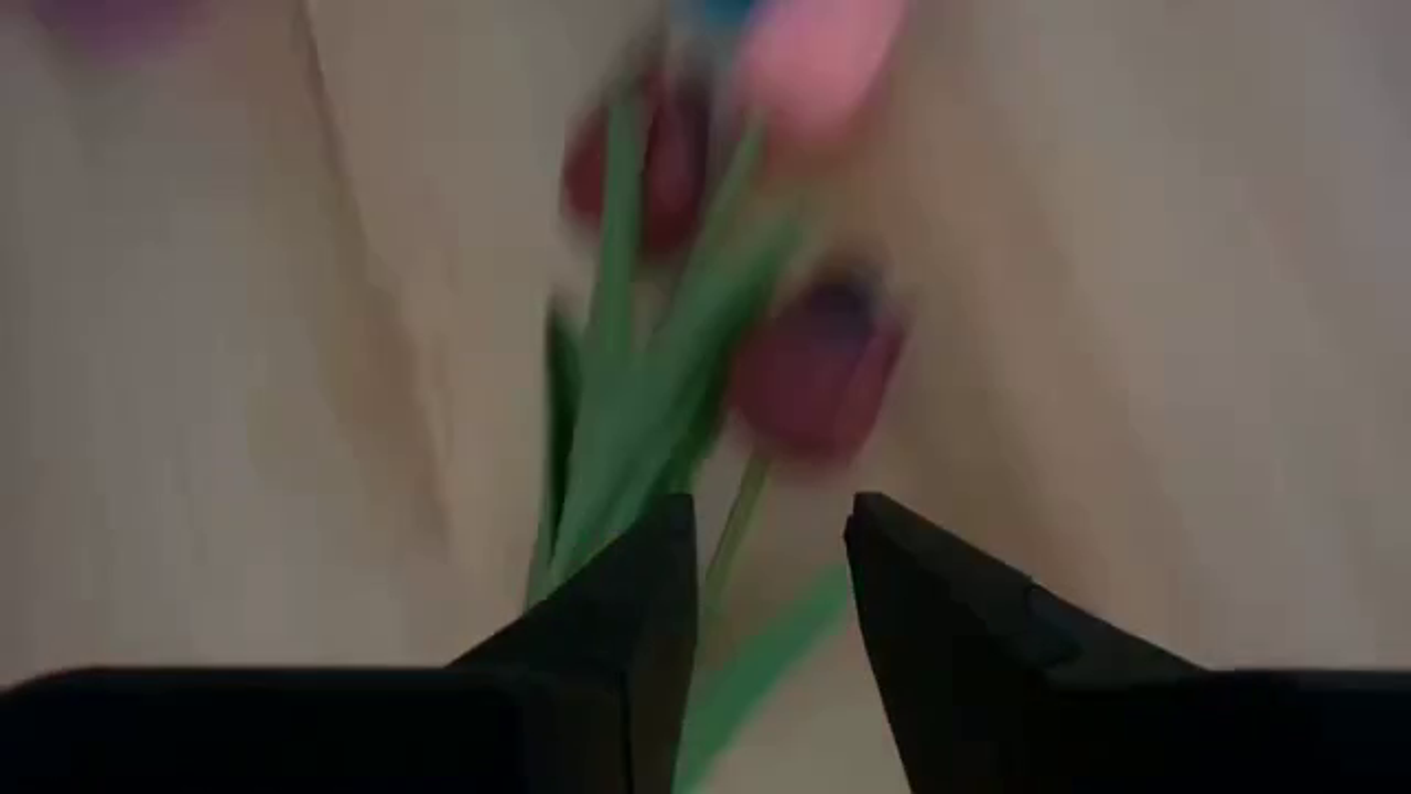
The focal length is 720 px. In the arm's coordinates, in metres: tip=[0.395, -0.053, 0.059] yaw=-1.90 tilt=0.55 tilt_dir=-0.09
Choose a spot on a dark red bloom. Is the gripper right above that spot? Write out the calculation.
Dark red bloom: pixel (814, 373)
Where the gripper would land: (794, 522)
Gap right in the picture ≈ 0.005 m
Gap up in the picture ≈ 0.030 m
Picture right, in the arm's axes = (cos(yaw), sin(yaw)) = (cos(-1.90), sin(-1.90)) = (-0.323, -0.946)
Picture up, in the arm's axes = (-sin(yaw), cos(yaw)) = (0.946, -0.323)
Move = gap right × picture right + gap up × picture up = 0.005 × (-0.323, -0.946) + 0.030 × (0.946, -0.323) = (0.027, -0.014) m
Goal = tip + move = (0.395, -0.053) + (0.027, -0.014) = (0.422, -0.067) m
Length of the move = √(0.027² + (-0.014)²) = 0.030 m
Lined up (within 0.02 m)? 0.030 ≥ 0.02, so no
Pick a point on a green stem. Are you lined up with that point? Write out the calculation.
Green stem: pixel (744, 512)
Where the gripper would land: (794, 522)
Gap right in the picture ≈ -0.012 m
Gap up in the picture ≈ 0.002 m
Picture right, in the arm's axes = (cos(yaw), sin(yaw)) = (cos(-1.90), sin(-1.90)) = (-0.323, -0.946)
Picture up, in the arm's axes = (-sin(yaw), cos(yaw)) = (0.946, -0.323)
Move = gap right × picture right + gap up × picture up = -0.012 × (-0.323, -0.946) + 0.002 × (0.946, -0.323) = (0.006, 0.011) m
Goal = tip + move = (0.395, -0.053) + (0.006, 0.011) = (0.401, -0.042) m
Length of the move = √(0.006² + 0.011²) = 0.013 m
Lined up (within 0.02 m)? 0.013 < 0.02, so yes
